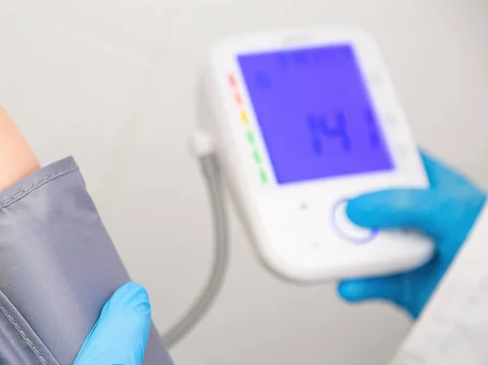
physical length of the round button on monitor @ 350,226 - 0.026 m
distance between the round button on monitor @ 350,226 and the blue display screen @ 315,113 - 0.069 m
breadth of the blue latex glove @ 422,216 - 0.085 m
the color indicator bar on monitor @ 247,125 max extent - 0.066 m
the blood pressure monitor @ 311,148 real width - 0.109 m
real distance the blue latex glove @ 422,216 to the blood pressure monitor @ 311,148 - 0.073 m
